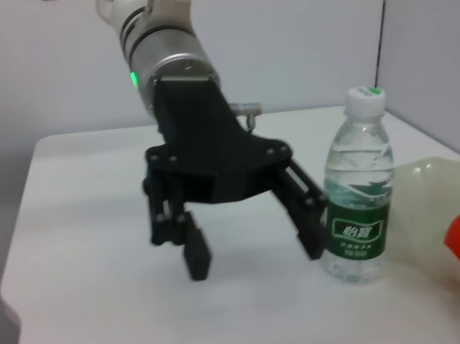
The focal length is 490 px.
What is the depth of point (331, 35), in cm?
87.0
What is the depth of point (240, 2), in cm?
80.9
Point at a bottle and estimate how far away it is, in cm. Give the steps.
Pixel: (359, 166)
Opposite edges: (349, 281), (367, 87)
Apparent size = sqrt((367 - 349)^2 + (281 - 87)^2) = 195 px
True size: about 17.8 cm
Depth = focal length * true size / apparent size = 490 * 17.8 / 195 = 44.7 cm
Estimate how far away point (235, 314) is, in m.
0.426
